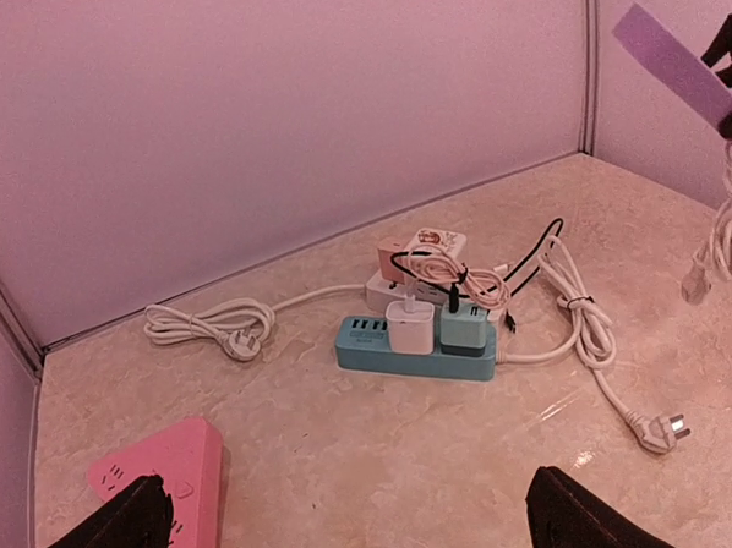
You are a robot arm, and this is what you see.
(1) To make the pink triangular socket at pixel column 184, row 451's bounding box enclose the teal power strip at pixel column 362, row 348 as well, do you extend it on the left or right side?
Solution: right
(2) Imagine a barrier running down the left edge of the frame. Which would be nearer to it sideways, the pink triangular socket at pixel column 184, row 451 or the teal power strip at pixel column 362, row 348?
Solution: the pink triangular socket
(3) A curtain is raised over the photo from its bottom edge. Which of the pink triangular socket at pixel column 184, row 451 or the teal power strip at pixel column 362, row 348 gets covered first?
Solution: the pink triangular socket
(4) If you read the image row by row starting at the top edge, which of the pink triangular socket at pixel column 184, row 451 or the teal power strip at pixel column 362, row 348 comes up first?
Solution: the teal power strip
